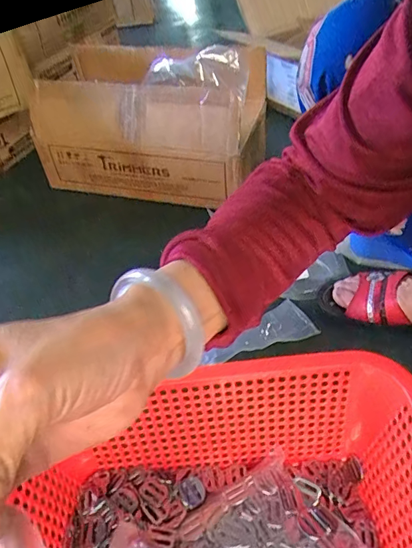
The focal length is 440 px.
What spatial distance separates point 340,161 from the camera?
0.965 ft

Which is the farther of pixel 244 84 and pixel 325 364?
pixel 244 84

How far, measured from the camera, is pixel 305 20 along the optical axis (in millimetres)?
1150

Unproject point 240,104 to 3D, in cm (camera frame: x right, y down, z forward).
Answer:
(5.8, -28.8, 75.0)

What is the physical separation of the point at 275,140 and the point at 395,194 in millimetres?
867

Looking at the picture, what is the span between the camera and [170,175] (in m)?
0.841

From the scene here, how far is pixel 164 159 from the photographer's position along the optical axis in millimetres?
816

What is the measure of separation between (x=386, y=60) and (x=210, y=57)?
0.659 metres

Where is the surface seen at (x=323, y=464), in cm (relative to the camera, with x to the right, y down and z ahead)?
(12.9, 20.9, 48.6)

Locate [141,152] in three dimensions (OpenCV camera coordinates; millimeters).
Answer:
(-121, -229, 830)

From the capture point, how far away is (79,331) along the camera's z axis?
0.183 m

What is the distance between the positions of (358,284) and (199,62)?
0.513m

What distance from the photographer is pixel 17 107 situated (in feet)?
2.877

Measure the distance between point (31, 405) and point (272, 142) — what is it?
41.29 inches

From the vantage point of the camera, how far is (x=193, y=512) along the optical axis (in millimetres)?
442

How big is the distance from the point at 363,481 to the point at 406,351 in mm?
188

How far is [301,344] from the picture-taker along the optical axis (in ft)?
2.010

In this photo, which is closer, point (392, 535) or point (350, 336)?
point (392, 535)

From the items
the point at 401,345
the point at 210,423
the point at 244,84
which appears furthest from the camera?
the point at 244,84

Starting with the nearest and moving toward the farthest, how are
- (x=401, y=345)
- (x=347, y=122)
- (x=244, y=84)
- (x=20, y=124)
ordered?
(x=347, y=122), (x=401, y=345), (x=244, y=84), (x=20, y=124)

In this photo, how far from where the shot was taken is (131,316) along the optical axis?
203 mm

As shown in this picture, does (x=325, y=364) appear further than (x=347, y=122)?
Yes

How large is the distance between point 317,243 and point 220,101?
494mm
